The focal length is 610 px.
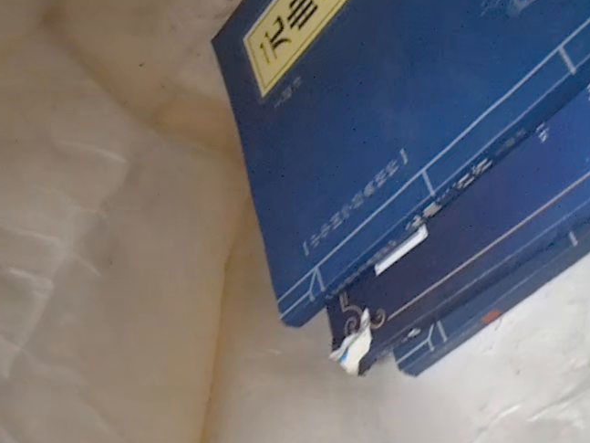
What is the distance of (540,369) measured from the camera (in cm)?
15.6

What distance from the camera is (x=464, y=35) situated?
17.4cm

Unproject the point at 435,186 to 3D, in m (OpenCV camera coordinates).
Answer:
(0.041, -0.009, 0.172)

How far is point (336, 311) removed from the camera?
20.0 centimetres

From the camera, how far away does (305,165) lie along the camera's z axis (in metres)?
0.21

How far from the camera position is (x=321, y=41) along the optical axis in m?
0.22

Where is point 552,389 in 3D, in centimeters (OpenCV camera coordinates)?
(7.0, 4.2, 15.1)

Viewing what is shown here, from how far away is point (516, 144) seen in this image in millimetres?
159

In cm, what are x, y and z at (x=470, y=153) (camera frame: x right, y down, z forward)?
(4.9, -1.7, 16.5)

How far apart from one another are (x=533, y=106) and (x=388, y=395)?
0.311 ft

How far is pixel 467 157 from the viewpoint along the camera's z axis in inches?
6.51

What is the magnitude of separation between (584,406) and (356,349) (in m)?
0.07

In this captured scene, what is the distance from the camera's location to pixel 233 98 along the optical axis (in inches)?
9.87

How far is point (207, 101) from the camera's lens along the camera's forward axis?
0.28 meters
